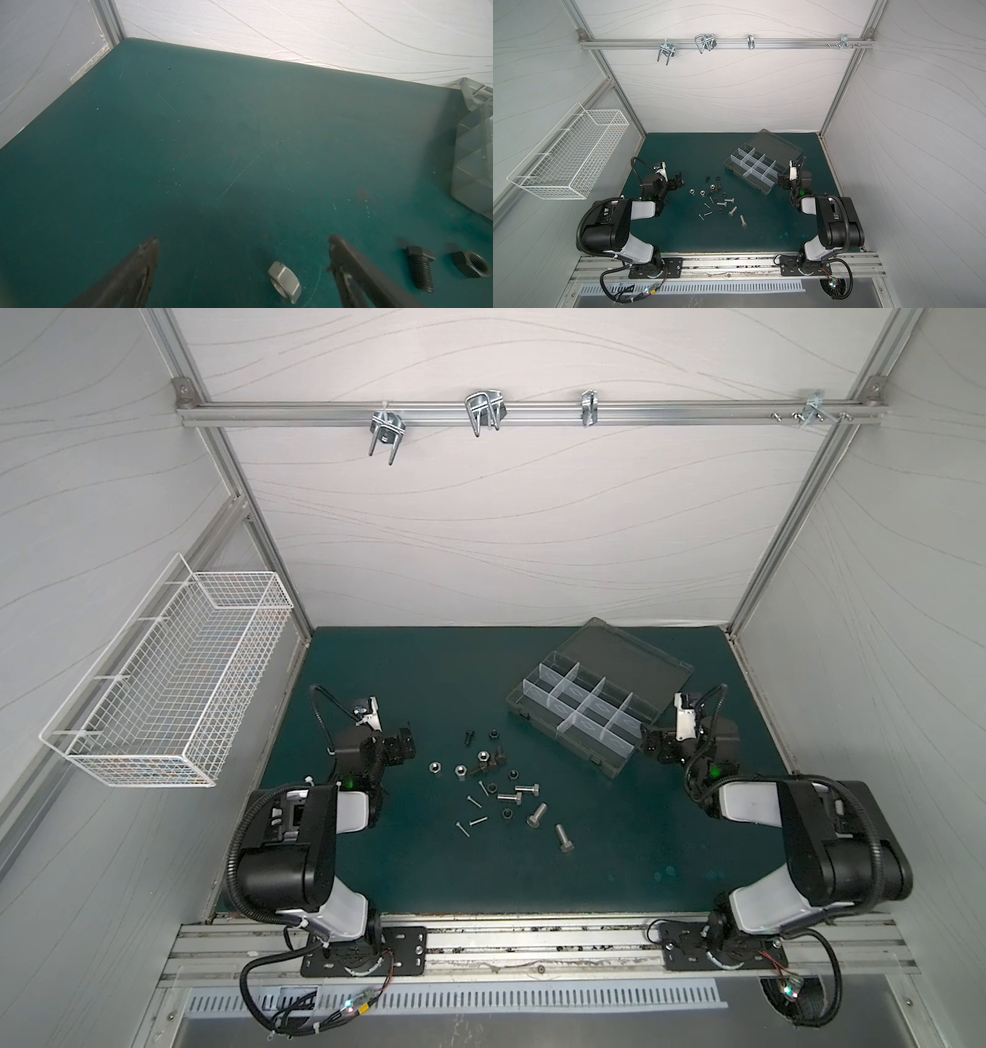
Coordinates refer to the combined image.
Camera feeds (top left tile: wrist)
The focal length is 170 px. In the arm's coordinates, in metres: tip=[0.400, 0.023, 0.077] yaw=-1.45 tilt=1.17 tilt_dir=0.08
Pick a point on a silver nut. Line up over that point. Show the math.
Silver nut: at (283, 281)
Going straight down, the gripper lands at: (233, 269)
Error right in the image ≈ 0.035 m
Error up in the image ≈ -0.009 m
Image right, in the arm's axes = (cos(yaw), sin(yaw)) = (cos(-1.45), sin(-1.45)) = (0.121, -0.993)
Image up, in the arm's axes = (-sin(yaw), cos(yaw)) = (0.993, 0.121)
Move = error right · image right + error up · image up = 0.035 · (0.121, -0.993) + (-0.009) · (0.993, 0.121) = (-0.005, -0.036) m
New position = tip + move = (0.400, 0.023) + (-0.005, -0.036) = (0.395, -0.013) m
Length of the move = √((-0.005)² + (-0.036)²) = 0.036 m
Lined up before the move (within 0.02 m)? 0.036 ≥ 0.02, so no
